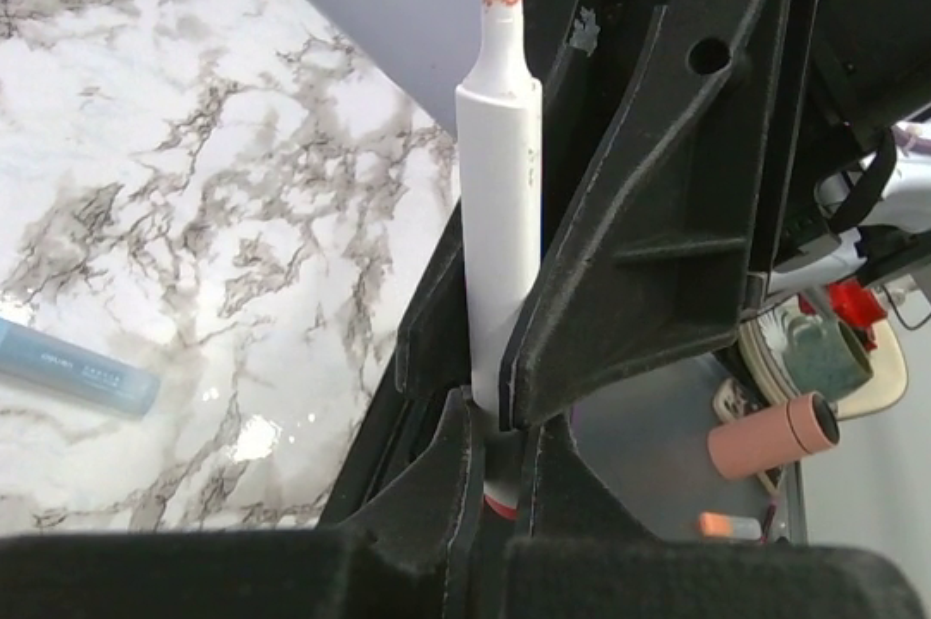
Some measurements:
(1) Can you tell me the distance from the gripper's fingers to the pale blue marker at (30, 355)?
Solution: about 0.301m
